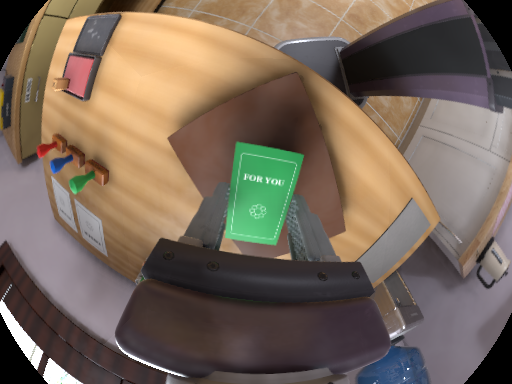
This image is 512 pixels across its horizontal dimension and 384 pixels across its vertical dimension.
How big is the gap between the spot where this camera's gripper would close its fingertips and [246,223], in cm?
2.7

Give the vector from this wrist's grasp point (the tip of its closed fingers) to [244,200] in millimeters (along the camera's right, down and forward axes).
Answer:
(-13, -1, -1)

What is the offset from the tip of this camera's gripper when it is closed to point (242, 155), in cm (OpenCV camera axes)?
(-1.4, -3.8, -2.0)

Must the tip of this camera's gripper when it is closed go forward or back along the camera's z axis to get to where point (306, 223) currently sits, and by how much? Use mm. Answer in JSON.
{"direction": "back", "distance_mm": 43}

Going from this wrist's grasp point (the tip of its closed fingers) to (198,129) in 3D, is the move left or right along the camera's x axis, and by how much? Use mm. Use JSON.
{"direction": "left", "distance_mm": 61}

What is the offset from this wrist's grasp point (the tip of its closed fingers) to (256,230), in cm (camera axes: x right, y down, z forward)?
(-0.3, 3.0, 1.5)

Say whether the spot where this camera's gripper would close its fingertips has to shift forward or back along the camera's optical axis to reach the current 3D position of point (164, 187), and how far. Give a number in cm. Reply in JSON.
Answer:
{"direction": "forward", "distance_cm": 6.3}

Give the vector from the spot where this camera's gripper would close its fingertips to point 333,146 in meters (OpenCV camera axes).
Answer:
(0.091, -0.064, 0.034)

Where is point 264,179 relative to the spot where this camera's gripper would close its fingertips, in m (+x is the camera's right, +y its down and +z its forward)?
(0.004, -0.019, -0.011)

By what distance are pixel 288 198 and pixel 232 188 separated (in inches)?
1.98

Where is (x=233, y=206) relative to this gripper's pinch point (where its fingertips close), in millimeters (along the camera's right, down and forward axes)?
(-24, 4, 2)

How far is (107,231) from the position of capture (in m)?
0.27

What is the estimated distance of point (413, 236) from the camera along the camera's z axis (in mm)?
257

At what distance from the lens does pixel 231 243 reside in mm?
259

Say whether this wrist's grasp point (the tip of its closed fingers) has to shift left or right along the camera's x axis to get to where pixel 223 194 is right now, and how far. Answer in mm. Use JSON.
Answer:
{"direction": "left", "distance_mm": 27}

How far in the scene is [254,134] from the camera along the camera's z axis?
16.1 centimetres

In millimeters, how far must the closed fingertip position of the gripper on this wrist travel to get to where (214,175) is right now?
62

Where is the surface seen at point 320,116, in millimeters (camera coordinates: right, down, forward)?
(74, -86, 172)

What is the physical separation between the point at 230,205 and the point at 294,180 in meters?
0.06

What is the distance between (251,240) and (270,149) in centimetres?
9.6
